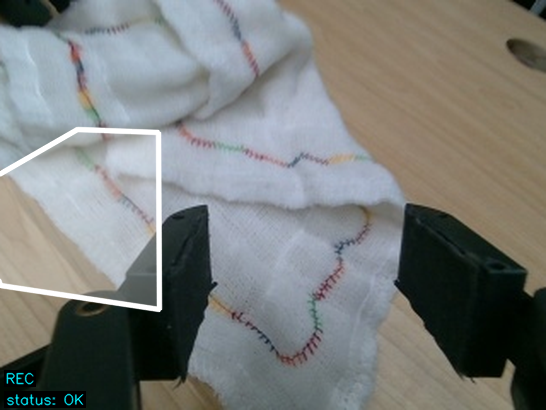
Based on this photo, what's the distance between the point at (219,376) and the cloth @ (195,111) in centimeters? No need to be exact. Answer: 12 cm
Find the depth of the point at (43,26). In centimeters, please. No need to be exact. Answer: 20 cm
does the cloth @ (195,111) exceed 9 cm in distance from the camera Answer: Yes
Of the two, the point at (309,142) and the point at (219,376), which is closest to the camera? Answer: The point at (219,376)
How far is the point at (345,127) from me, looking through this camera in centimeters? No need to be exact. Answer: 20 cm
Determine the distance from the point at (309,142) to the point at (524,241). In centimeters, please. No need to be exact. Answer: 13 cm
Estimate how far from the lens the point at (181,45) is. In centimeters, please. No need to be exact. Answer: 18 cm
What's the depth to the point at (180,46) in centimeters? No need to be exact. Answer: 18 cm
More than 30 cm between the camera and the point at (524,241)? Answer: No
